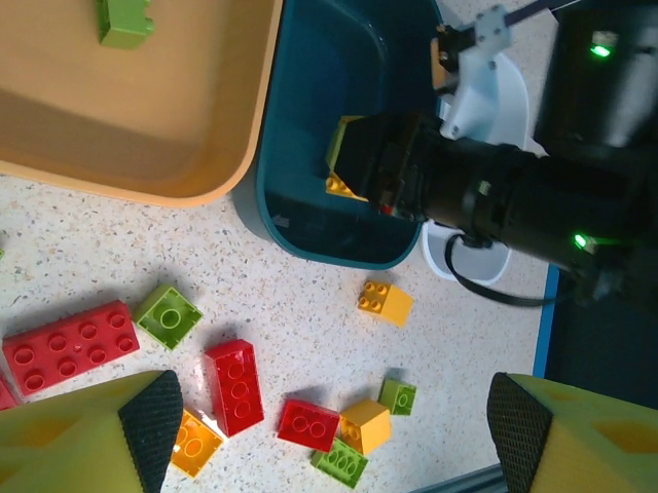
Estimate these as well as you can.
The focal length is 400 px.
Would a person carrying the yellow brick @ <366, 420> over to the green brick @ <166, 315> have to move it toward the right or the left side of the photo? Left.
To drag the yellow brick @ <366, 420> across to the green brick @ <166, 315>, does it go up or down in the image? Up.
